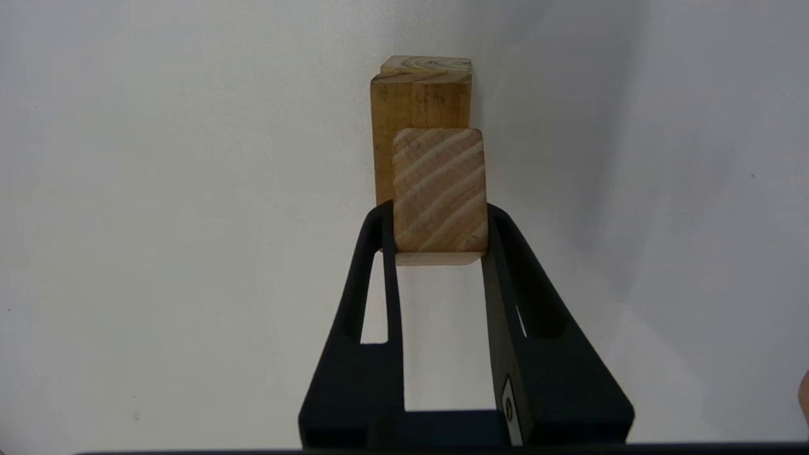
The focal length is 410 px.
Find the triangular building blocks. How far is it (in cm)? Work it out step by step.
Location: (438, 183)
Endpoints: (437, 127), (440, 256)
Size in pixels = √((440 − 437)² + (256 − 127)²) = 129 px
Actual size ≈ 3.2 cm
Distance from the camera = focal length × actual size / size in pixels = 410 × 3.2 / 129 = 10.2 cm
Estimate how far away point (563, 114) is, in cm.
15.5
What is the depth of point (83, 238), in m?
0.214
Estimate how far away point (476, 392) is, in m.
0.241
